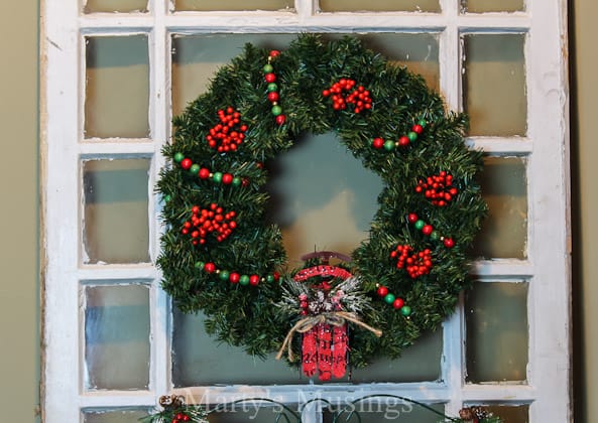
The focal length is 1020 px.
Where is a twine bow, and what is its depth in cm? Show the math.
Pixel: (319, 320)
Edge pixels: (284, 338), (358, 317)
Apparent size = sqrt((358 - 284)^2 + (338 - 317)^2) = 77 px
Actual size: about 13.8 cm
Distance = focal length * actual size / apparent size = 1020 * 13.8 / 77 = 182.8 cm
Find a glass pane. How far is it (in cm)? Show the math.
Pixel: (259, 372)
Edge pixels: (172, 358), (439, 368)
Apparent size = sqrt((439 - 172)^2 + (368 - 358)^2) = 267 px
Actual size: about 51.3 cm
Distance = focal length * actual size / apparent size = 1020 * 51.3 / 267 = 196.0 cm
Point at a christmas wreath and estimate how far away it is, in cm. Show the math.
Pixel: (251, 246)
Edge pixels: (287, 49), (351, 364)
Apparent size = sqrt((351 - 287)^2 + (364 - 49)^2) = 321 px
Actual size: about 59.0 cm
Distance = focal length * actual size / apparent size = 1020 * 59.0 / 321 = 187.5 cm
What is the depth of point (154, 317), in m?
1.95
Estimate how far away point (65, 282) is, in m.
1.93
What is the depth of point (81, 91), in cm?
195.4
